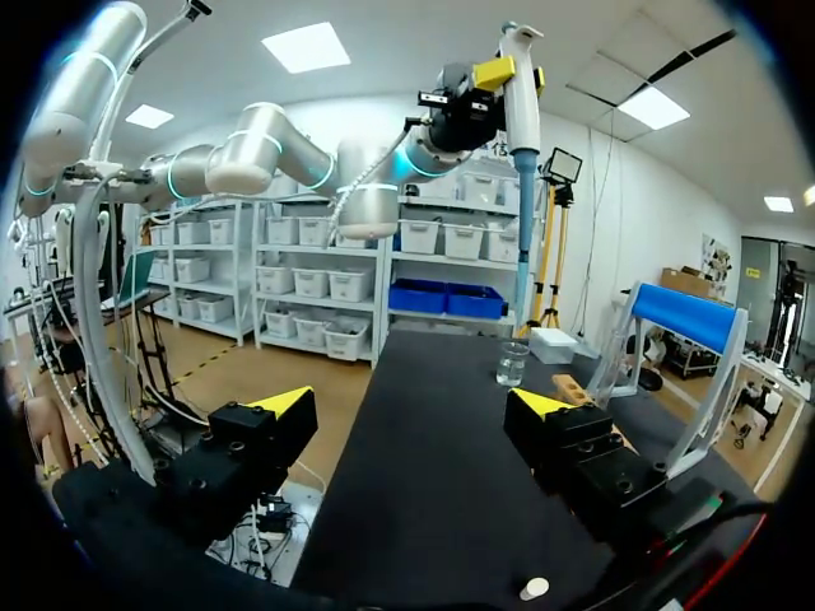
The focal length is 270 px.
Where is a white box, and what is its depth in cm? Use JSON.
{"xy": [462, 238], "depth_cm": 182.5}
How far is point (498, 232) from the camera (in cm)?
180.3
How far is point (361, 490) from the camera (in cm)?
25.8
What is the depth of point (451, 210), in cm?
226.4
